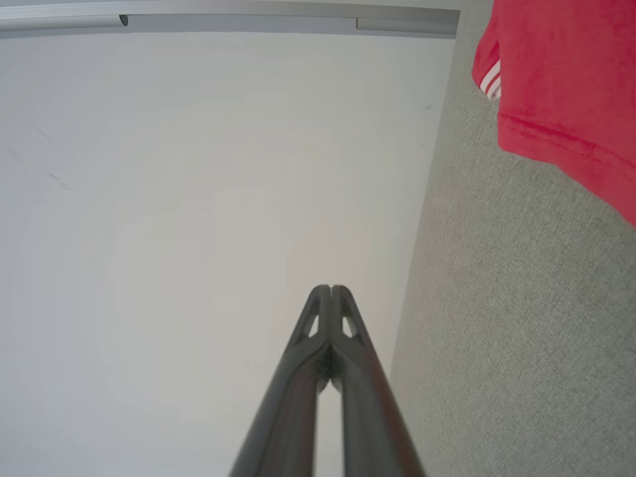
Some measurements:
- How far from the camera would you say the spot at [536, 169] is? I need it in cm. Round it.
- 19 centimetres
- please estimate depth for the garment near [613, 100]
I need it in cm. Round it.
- 12 centimetres
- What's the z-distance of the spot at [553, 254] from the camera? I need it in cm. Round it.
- 17 centimetres
